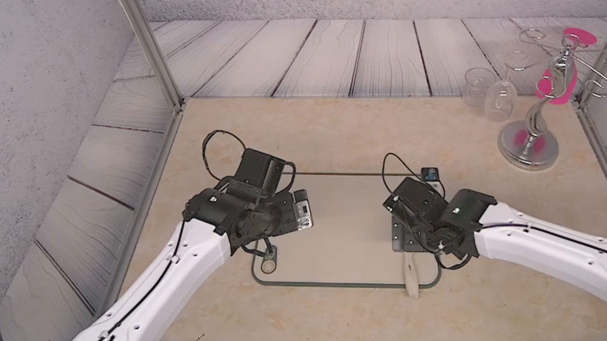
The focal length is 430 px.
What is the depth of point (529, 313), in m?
0.85
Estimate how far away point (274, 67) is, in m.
1.20
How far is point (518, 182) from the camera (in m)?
1.06
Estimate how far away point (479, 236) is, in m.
0.55
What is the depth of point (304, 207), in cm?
74.5
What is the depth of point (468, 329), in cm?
83.4
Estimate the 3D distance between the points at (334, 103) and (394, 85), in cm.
18.1
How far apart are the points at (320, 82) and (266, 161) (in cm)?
63.8
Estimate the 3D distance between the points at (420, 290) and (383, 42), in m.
0.61
